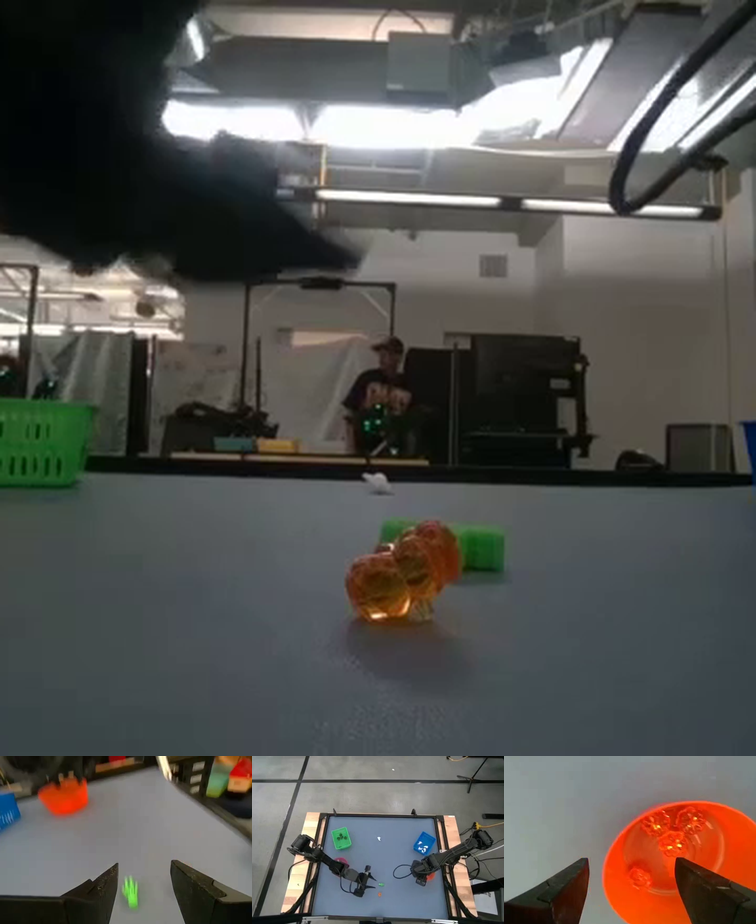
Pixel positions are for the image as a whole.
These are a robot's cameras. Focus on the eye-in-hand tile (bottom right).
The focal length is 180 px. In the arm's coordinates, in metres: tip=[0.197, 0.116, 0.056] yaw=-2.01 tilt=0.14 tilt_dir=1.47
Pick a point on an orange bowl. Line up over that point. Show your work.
Orange bowl: at (743, 855)
Going straight down, the gripper lands at: (636, 830)
Gap right in the image ~ 0.083 m
Gap up in the image ~ -0.011 m
Image right, in the arm's axes = (cos(yaw), sin(yaw)) = (cos(-2.01), sin(-2.01)) = (-0.425, -0.905)
Image up, in the arm's axes = (-sin(yaw), cos(yaw)) = (0.905, -0.425)
Move = gap right * image right + gap up * image up = 0.083 * (-0.425, -0.905) + (-0.011) * (0.905, -0.425) = (-0.045, -0.070) m
Target = tip + move = (0.197, 0.116) + (-0.045, -0.070) = (0.152, 0.046) m
Length of the move = sqrt((-0.045)**2 + (-0.070)**2) = 0.083 m
Lined up already (within 0.02 m)? 0.083 >= 0.02, so no
